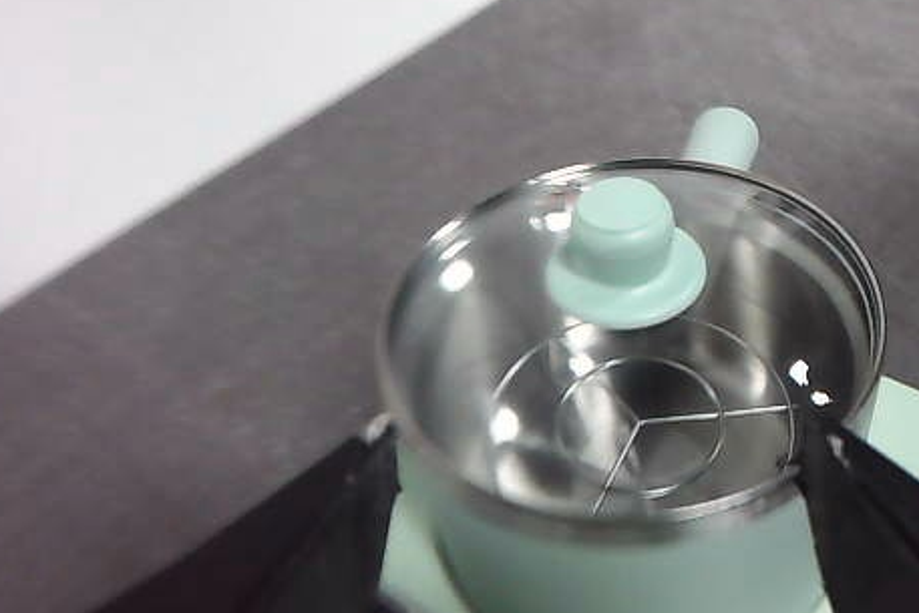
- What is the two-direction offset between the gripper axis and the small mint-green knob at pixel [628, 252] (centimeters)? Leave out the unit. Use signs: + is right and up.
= (0.8, -2.8)
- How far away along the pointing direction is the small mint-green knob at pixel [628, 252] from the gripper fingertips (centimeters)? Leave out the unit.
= 13.9
